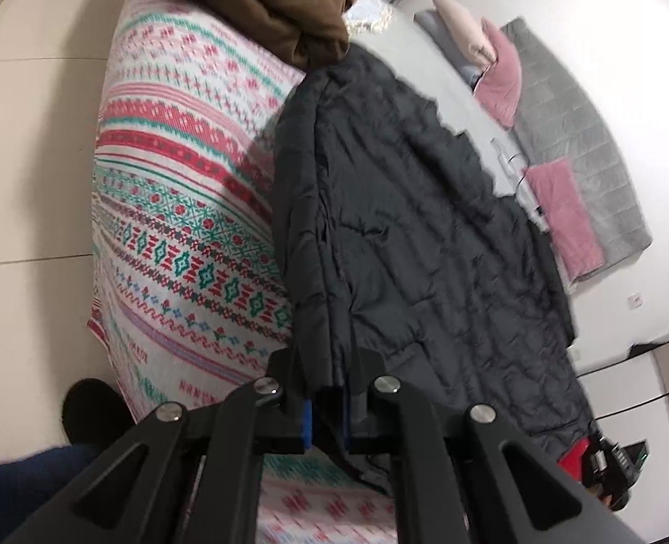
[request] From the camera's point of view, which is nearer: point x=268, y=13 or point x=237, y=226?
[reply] Looks like point x=237, y=226.
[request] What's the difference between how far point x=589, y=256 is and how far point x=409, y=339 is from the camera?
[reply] Looks like 947 mm.
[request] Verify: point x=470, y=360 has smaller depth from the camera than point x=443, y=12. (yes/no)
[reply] Yes.
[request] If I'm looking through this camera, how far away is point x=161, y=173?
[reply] The depth is 176 mm.
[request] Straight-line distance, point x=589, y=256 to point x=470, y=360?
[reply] Approximately 1479 mm.
